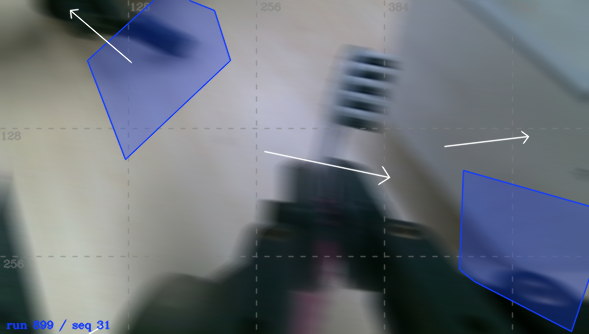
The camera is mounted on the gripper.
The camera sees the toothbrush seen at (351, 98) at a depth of 10 centimeters.
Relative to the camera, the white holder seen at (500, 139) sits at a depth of 12 centimeters.
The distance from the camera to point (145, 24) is 22 centimeters.
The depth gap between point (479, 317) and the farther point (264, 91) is 19 centimeters.
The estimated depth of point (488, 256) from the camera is 17 centimeters.
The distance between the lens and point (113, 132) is 23 centimeters.
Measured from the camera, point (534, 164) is 11 centimeters away.
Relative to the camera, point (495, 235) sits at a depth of 16 centimeters.
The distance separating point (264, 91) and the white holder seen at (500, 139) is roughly 16 centimeters.
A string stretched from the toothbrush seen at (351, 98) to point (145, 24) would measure 19 centimeters.
